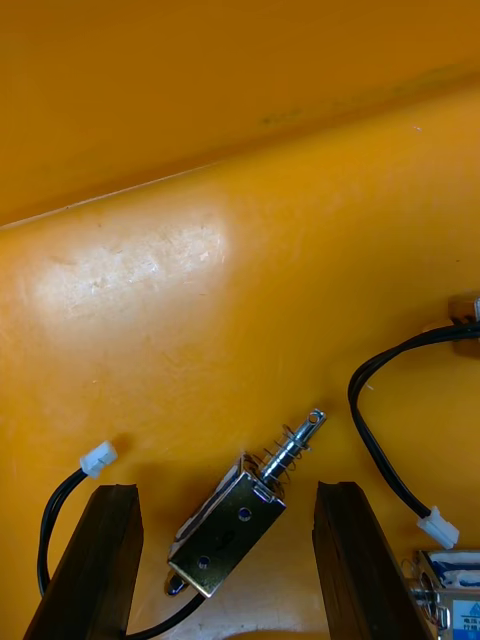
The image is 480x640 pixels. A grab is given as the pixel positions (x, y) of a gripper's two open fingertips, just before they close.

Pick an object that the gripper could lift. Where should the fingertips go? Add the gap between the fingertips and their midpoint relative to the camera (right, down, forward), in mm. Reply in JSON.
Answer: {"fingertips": [[180, 464], [281, 555]], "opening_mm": 37, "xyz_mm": [0, 54, 105]}

